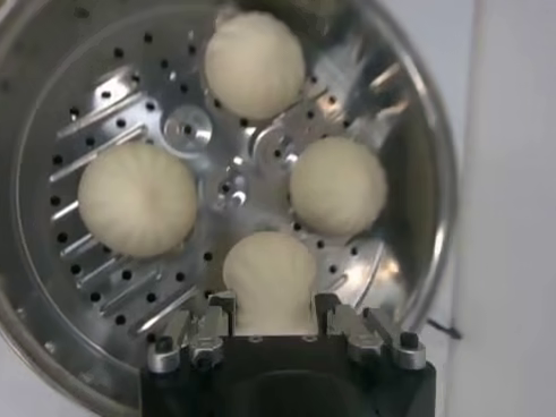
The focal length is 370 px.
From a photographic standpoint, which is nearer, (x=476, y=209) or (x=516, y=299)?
(x=516, y=299)

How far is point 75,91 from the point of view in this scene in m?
0.256

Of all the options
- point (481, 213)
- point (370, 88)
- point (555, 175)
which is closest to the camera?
point (370, 88)

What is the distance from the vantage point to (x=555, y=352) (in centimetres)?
39.4

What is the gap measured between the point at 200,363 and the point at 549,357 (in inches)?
16.24

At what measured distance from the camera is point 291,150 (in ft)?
0.970

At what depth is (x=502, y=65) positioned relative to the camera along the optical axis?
53.4 cm

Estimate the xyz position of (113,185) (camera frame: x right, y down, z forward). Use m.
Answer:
(-0.098, -0.014, 0.216)

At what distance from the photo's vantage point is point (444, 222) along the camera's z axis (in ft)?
0.818

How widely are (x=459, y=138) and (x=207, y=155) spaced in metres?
0.400

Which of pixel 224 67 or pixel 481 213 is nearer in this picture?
pixel 224 67

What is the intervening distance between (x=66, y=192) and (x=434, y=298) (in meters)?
0.253

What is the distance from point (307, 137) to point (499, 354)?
360 millimetres

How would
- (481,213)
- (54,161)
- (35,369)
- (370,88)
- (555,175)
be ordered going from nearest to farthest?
(35,369), (54,161), (370,88), (555,175), (481,213)

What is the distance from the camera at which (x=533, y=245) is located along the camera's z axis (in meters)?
0.441

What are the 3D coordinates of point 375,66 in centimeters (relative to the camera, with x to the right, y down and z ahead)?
(7.1, -10.4, 28.0)

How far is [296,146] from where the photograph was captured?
0.297m

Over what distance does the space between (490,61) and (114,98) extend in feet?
1.721

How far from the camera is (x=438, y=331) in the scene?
0.496 m

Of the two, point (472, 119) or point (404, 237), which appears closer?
point (404, 237)

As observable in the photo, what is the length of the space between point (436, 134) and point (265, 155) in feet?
0.399

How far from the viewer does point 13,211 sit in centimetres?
22.6

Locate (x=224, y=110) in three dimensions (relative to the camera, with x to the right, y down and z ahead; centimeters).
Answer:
(-4.2, -7.6, 28.8)
